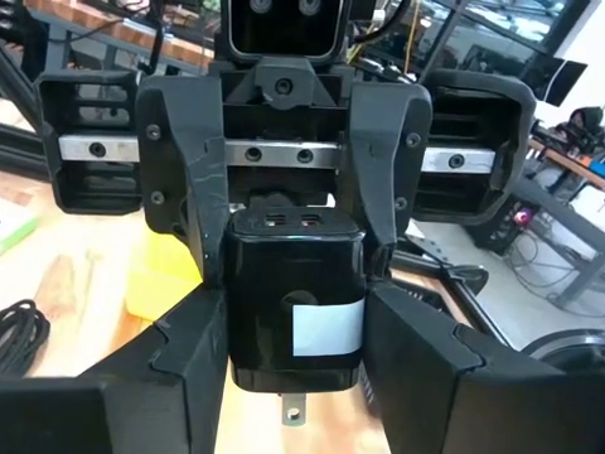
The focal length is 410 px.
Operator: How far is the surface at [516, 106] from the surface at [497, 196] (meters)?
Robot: About 0.036 m
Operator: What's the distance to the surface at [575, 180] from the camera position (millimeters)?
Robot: About 3438 mm
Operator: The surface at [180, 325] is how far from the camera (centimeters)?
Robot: About 7.3 cm
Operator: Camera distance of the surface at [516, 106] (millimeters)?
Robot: About 170 mm
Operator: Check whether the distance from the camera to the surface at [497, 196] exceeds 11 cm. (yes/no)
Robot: Yes
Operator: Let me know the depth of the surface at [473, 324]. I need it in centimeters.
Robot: About 54.3 cm
